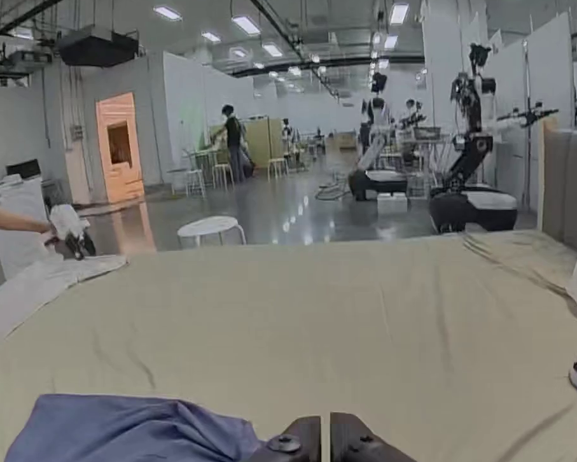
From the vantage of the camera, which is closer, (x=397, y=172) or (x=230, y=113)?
(x=397, y=172)

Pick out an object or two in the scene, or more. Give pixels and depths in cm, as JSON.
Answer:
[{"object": "blue shirt", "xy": [114, 460], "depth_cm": 37.1}]

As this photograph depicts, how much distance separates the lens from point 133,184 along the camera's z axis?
738.7 cm

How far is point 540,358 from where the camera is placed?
45.4 centimetres

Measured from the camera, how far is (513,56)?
118.60 inches

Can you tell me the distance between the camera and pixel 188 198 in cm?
611.6

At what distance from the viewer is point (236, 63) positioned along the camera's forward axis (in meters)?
7.654

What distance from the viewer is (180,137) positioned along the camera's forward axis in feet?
23.652

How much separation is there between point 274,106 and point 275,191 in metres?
2.744

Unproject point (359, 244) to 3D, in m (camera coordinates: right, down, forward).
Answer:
(0.222, 0.042, 1.124)

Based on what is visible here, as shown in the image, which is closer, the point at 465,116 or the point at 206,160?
the point at 465,116

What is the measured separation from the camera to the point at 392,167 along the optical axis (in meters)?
4.532

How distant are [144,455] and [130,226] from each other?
190.64 inches

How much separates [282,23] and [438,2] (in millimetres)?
3598

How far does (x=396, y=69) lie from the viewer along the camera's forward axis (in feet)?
22.490

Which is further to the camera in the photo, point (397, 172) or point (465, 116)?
point (397, 172)

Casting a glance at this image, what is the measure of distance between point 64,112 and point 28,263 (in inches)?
231.28

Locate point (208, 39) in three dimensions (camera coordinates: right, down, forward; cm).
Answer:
(-186.5, -431.8, 738.6)
